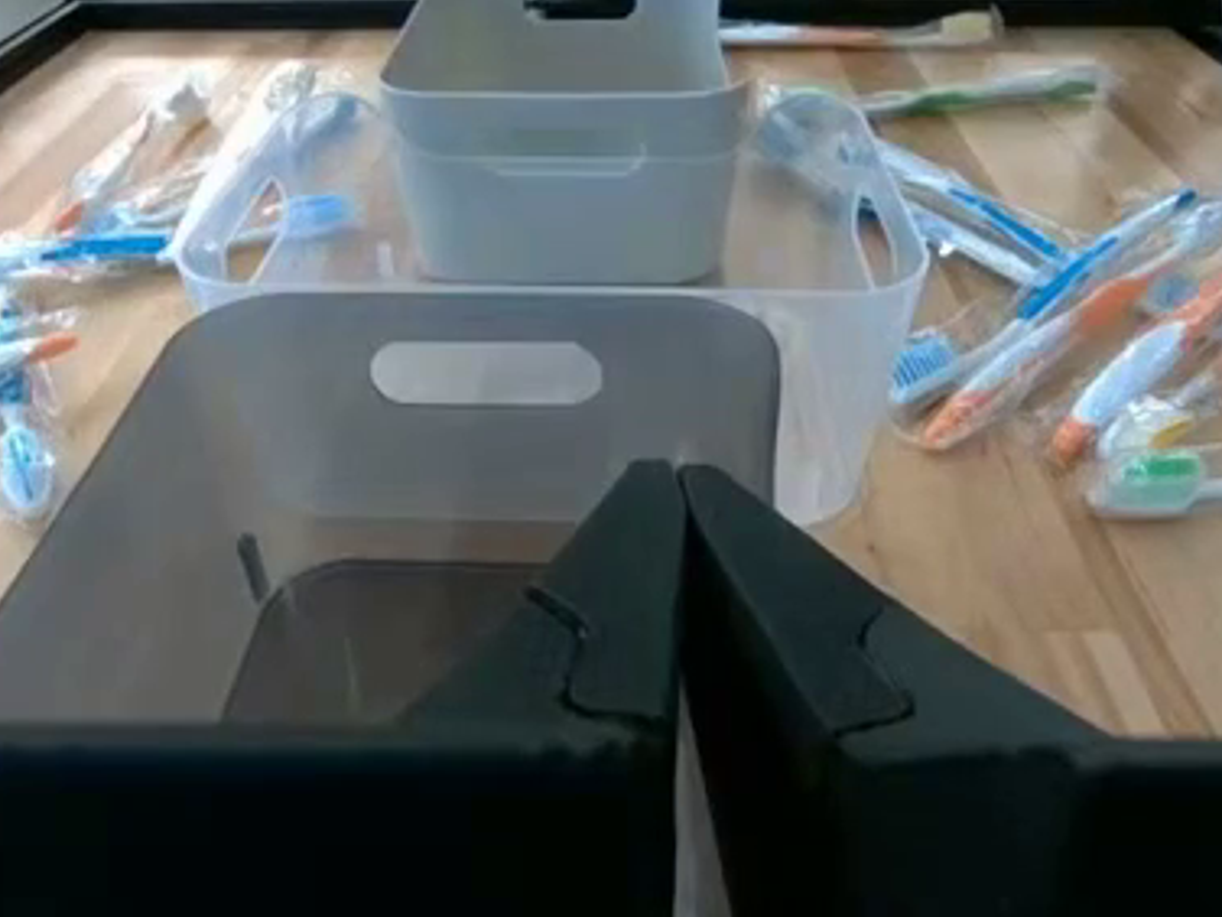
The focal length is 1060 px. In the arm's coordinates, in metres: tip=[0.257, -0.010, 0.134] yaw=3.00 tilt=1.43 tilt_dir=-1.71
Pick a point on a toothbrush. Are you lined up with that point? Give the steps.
Toothbrush: pixel (1148, 486)
Going straight down, the gripper lands: below the picture
Offset right in the picture ≈ 0.160 m
Offset up in the picture ≈ 0.172 m
Picture right, in the arm's axes = (cos(yaw), sin(yaw)) = (cos(3.00), sin(3.00)) = (-0.990, 0.141)
Picture up, in the arm's axes = (-sin(yaw), cos(yaw)) = (-0.141, -0.990)
Move = offset right × picture right + offset up × picture up = 0.160 × (-0.990, 0.141) + 0.172 × (-0.141, -0.990) = (-0.183, -0.148) m
Goal = tip + move = (0.257, -0.010) + (-0.183, -0.148) = (0.074, -0.158) m
Distance to move = √((-0.183)² + (-0.148)²) = 0.235 m
Lined up (within 0.02 m)? 0.235 ≥ 0.02, so no
